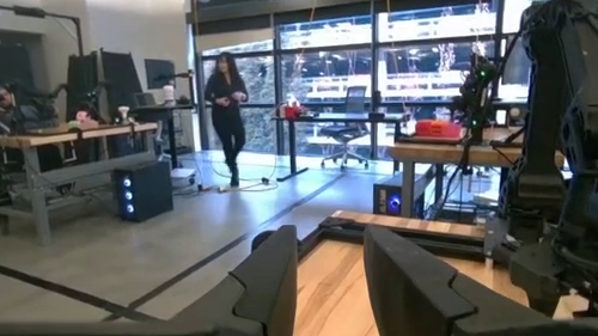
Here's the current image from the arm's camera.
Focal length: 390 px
### Pixel (120, 226) is how far from the camera? Tell me briefly.
Estimated at 345 cm.

### Work out how far pixel (434, 199) is from the camera's viewpoint. Tell me briefly.
Close to 287 cm.

### Depth to pixel (128, 141), please. Tell me briefly.
Estimated at 386 cm.

